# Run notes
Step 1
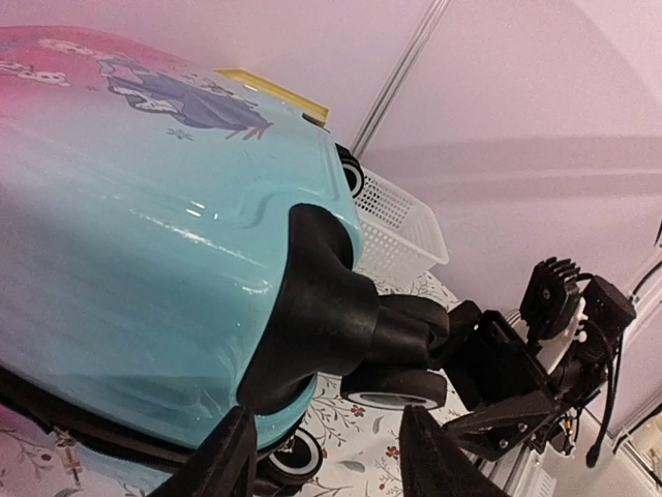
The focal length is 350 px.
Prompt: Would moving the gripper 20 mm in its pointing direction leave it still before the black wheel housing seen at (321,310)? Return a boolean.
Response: true

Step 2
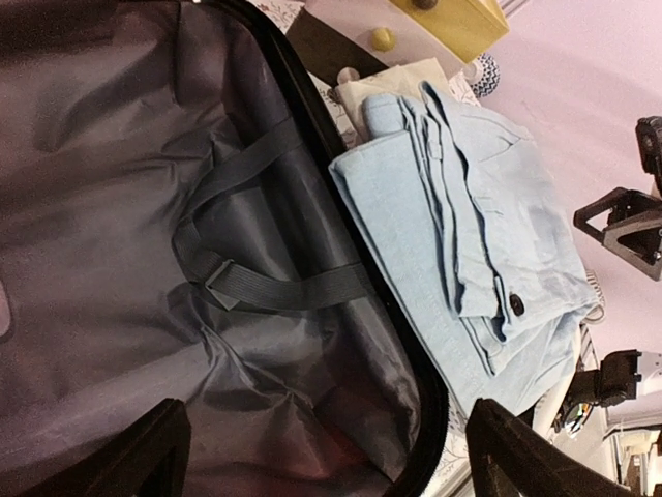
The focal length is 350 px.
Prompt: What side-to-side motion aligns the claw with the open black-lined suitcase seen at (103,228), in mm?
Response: left: 165 mm

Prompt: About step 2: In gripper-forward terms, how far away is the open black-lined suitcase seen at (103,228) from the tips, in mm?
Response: 144 mm

